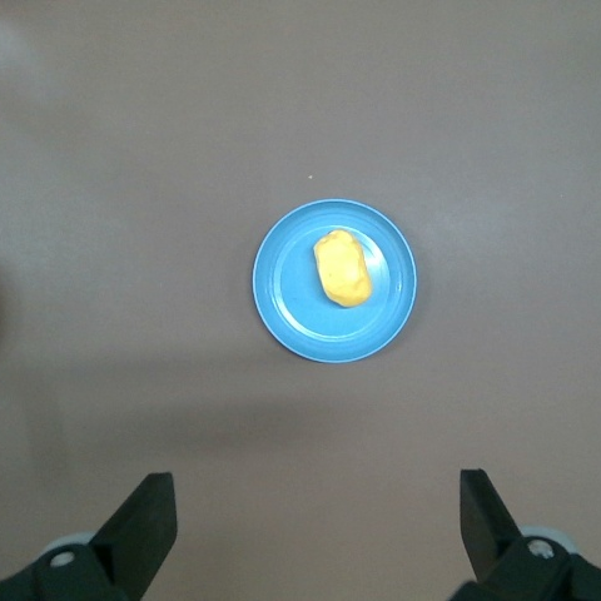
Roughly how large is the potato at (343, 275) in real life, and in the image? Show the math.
Physical size ≈ 9.2 cm
Opposite edges: (332, 230), (351, 305)
Apparent size = √((351 - 332)² + (305 - 230)²) = 77 px
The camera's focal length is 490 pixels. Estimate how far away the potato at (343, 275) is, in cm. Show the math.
Distance from the camera = focal length × physical size / apparent size = 490 × 9.2 / 77 = 58.5 cm
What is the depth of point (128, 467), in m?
0.611
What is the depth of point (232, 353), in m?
0.607
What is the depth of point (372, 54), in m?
0.587
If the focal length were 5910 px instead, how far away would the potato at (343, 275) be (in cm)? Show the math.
Distance from the camera = focal length × physical size / apparent size = 5910 × 9.2 / 77 = 706.1 cm
